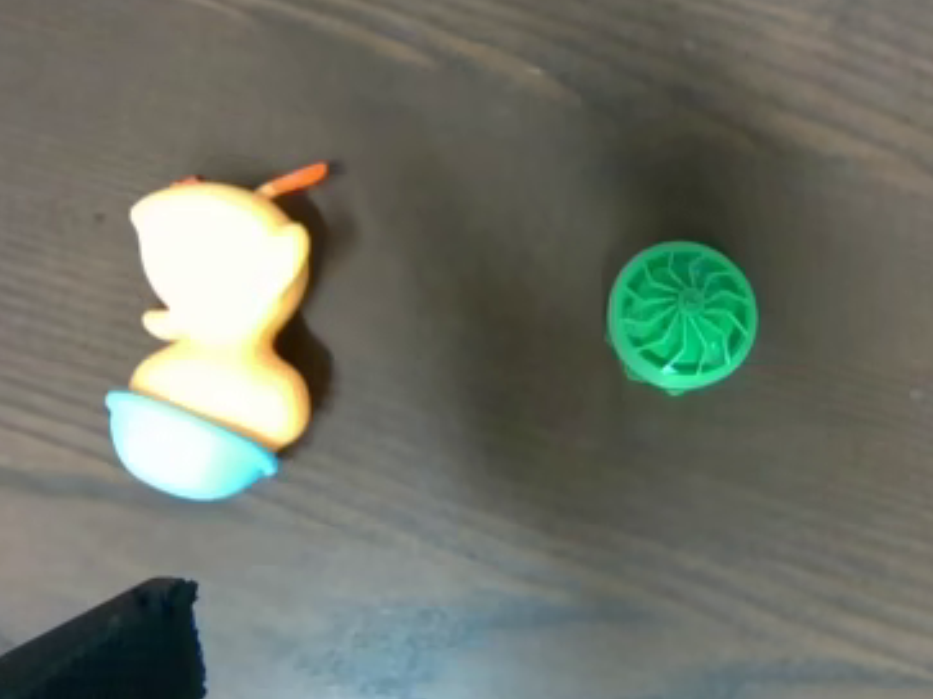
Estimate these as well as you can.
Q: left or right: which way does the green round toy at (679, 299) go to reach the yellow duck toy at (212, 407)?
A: Left
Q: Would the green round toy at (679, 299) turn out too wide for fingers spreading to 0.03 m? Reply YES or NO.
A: YES
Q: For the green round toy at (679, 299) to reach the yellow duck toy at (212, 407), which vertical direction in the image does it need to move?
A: Down
